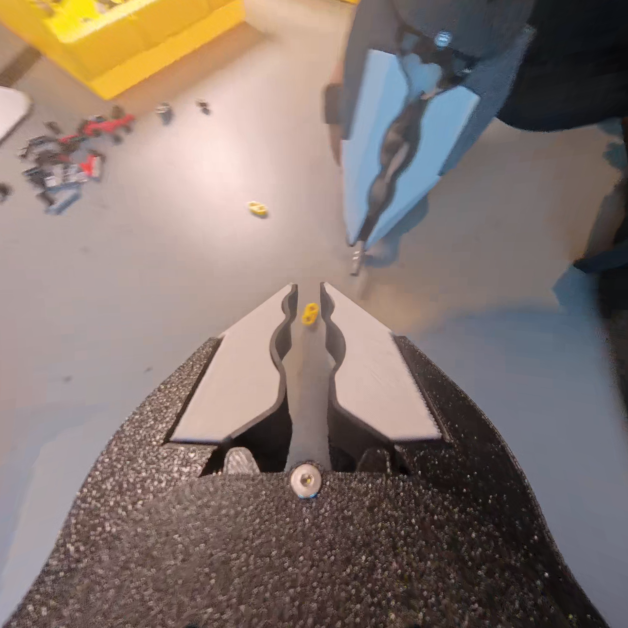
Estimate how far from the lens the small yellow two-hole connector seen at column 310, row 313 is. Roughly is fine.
177 millimetres
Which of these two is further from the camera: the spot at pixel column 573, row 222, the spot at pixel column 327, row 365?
the spot at pixel column 573, row 222
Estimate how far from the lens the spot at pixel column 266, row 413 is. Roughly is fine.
69 millimetres
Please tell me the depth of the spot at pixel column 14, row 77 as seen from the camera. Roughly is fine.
269 millimetres
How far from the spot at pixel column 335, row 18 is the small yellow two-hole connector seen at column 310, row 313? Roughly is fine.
355 millimetres
